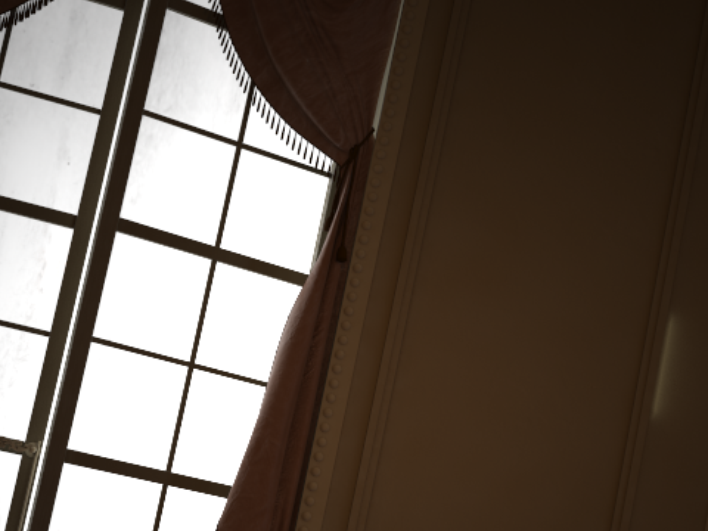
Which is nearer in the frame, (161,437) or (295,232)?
(161,437)

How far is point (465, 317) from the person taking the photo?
11.2ft

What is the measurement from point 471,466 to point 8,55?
1.65 meters

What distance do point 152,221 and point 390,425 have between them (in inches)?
32.8

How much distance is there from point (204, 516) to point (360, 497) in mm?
461

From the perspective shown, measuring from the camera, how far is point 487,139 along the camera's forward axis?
354 cm

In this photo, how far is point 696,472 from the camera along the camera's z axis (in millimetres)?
3246

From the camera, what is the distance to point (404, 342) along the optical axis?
11.2 ft

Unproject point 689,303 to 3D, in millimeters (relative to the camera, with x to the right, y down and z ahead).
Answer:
(861, 97, 3369)

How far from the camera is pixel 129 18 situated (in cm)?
367

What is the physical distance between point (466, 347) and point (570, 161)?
1.85 feet

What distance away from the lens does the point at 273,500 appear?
322 cm

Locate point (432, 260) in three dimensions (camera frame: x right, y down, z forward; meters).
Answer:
(0.21, -0.01, 3.46)

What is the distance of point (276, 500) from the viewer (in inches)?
128

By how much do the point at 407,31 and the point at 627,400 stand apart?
3.73 feet

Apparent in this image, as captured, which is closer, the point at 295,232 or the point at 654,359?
the point at 654,359

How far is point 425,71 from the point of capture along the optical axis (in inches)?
141

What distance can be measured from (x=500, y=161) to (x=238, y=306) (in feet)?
2.64

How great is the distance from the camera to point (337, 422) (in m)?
3.35

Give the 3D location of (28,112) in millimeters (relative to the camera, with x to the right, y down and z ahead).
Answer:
(-868, -401, 3577)
